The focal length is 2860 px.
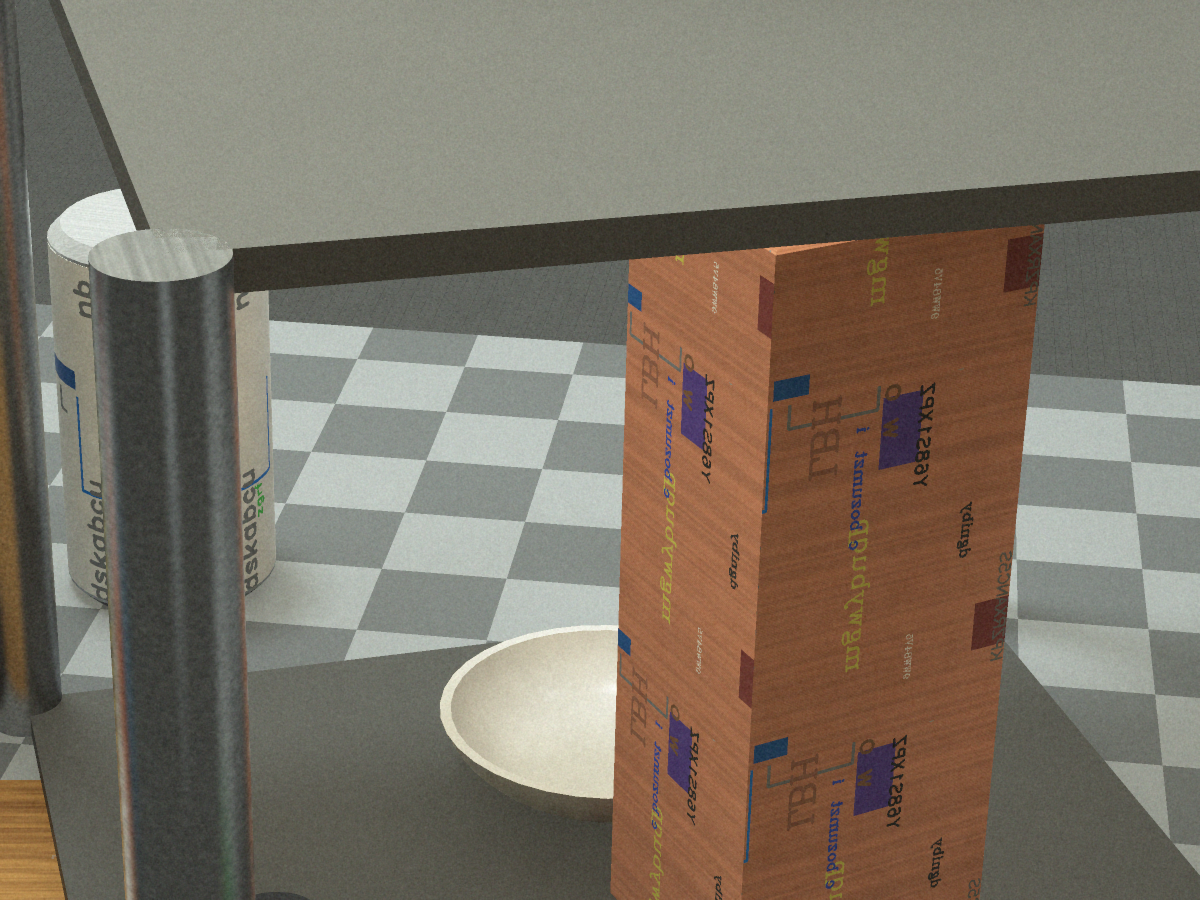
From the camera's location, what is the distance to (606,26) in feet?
1.667

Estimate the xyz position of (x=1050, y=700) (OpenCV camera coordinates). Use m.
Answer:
(0.133, 0.074, 0.847)

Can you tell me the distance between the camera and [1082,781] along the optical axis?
80.7 centimetres

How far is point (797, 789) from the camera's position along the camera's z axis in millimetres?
679

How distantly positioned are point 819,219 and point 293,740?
0.420m

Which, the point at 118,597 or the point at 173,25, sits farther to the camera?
the point at 173,25

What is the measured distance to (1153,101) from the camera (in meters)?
0.477

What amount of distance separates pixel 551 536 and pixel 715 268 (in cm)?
32.4

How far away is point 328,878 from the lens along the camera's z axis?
75.5cm

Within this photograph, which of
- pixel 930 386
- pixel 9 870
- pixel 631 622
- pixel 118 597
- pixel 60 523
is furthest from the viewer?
pixel 60 523

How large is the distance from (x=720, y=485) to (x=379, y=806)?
183 millimetres

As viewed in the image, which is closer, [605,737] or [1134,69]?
[1134,69]

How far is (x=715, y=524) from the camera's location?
2.167 ft

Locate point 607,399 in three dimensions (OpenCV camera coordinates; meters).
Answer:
(0.003, -0.019, 1.051)

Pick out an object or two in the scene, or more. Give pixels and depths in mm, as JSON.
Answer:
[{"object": "box", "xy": [817, 564], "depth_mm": 654}]

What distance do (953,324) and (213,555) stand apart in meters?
0.269

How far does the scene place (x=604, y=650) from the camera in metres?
0.834

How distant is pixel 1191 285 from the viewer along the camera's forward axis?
3049mm
